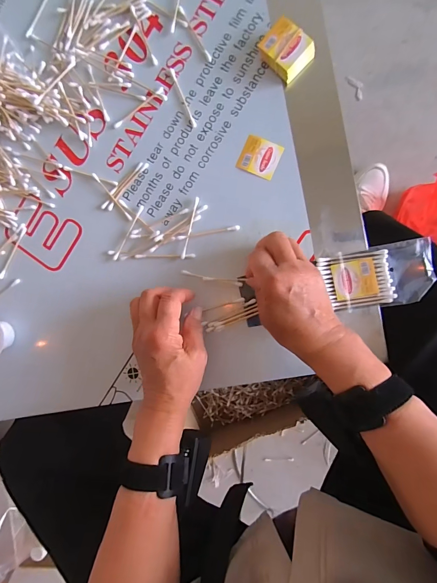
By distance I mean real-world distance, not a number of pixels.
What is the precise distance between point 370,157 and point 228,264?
2.041ft

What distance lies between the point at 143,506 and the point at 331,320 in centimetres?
23.5

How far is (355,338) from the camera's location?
0.30m

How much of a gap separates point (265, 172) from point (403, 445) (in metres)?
0.29

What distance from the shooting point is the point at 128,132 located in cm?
38.3

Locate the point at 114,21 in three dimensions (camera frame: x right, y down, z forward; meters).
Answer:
(-0.123, -0.319, 0.376)

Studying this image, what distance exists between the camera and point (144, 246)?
1.247 ft

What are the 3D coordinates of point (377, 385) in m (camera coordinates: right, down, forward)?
(0.133, 0.079, 0.266)

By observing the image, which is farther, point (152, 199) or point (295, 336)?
point (152, 199)

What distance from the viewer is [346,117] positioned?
0.79m

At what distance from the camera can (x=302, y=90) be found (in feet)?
1.16

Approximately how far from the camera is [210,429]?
32.02 inches

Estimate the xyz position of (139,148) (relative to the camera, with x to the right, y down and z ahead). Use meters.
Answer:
(-0.095, -0.171, 0.383)

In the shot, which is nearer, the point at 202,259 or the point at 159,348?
the point at 159,348

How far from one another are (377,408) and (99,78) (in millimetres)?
463

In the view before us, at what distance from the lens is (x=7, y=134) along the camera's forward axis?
394 millimetres

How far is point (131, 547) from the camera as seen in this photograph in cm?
26.5

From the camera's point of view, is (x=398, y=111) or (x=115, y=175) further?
(x=398, y=111)

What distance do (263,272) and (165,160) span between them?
190 millimetres

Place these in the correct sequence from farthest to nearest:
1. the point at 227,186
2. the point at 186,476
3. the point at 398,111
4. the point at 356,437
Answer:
the point at 398,111 > the point at 227,186 > the point at 186,476 > the point at 356,437

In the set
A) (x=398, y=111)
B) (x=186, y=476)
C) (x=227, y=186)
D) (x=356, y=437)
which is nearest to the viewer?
(x=356, y=437)

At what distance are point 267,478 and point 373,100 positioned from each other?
38.05 inches

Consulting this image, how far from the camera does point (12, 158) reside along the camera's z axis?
1.303ft
